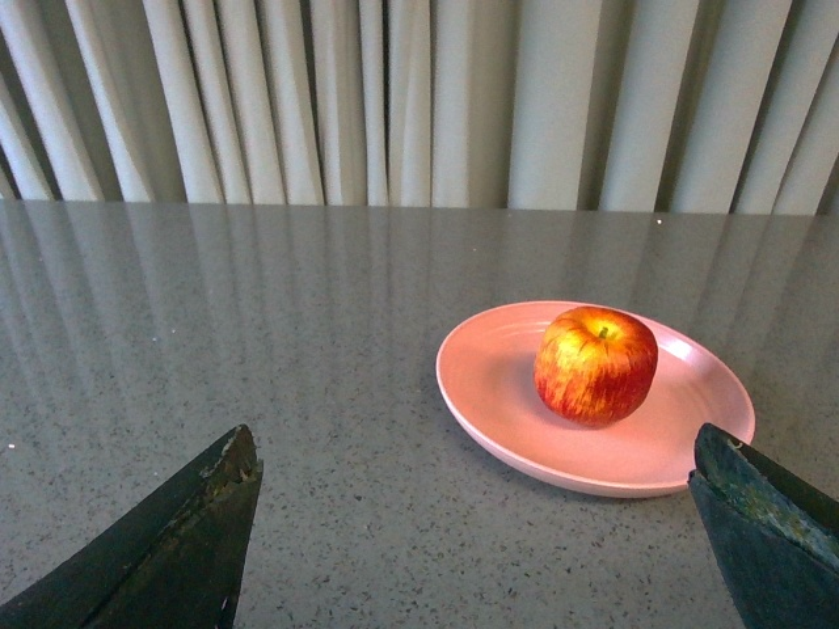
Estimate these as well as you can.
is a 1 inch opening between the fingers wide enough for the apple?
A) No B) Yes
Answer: A
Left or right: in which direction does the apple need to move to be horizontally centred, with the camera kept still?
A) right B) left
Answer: B
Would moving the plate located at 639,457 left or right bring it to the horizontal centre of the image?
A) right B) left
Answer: B
